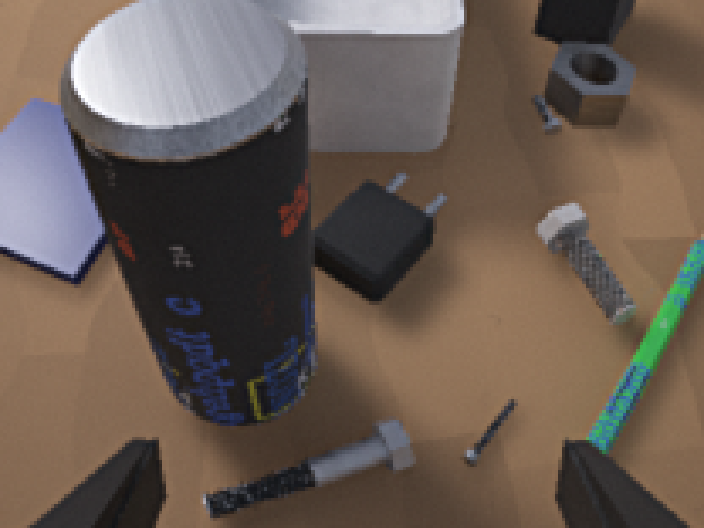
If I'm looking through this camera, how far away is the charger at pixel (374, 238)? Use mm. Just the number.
259
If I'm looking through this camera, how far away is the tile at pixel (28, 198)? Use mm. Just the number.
279
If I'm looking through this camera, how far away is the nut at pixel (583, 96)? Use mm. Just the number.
305
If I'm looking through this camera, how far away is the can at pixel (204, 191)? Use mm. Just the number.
137
